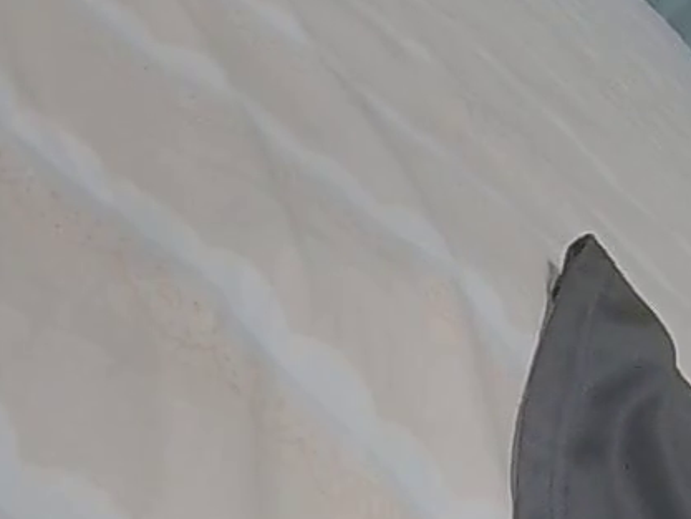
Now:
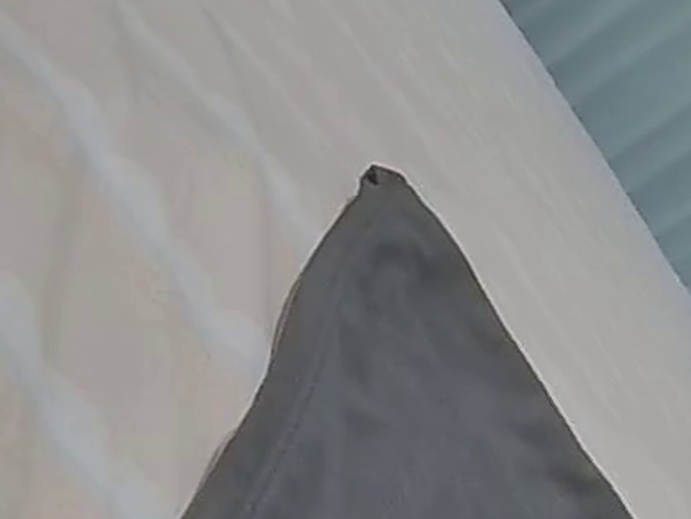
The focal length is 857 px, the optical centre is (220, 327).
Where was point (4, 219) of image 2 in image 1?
[185, 492]
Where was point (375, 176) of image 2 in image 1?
[574, 252]
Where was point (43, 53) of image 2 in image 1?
[183, 223]
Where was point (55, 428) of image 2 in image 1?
out of view
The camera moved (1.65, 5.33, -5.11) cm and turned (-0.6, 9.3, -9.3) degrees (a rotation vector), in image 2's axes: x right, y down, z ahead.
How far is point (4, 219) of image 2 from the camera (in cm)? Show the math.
In image 1: (185, 492)
Lens distortion: small
With the camera's turn undone = (185, 492) rotated by (0.6, -9.3, 9.3) degrees = (18, 467)
Disparity in y = 467 - 219 = 248 px
Pixels from centre = 467 - 327 = 140 px
Depth = (focal length × move down - pixels from centre × move ahead) / disparity = (857 × 5.33 - 140 × (-5.11)) / 248 = (4567.81 - (-715.4)) / 248 = 5283.21 / 248 = 21.3 cm
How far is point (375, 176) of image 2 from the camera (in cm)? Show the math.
In image 1: (574, 252)
Lens distortion: too large to triangulate
Depth by eye ≈ 37.7 cm
